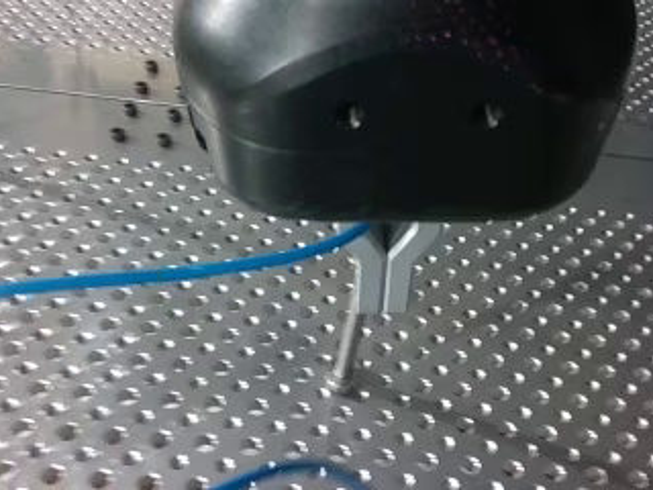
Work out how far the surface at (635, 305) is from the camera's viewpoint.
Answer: 37 cm
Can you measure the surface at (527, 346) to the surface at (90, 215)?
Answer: 26 cm
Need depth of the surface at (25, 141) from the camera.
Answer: 41 cm
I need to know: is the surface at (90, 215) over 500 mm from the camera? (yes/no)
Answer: no
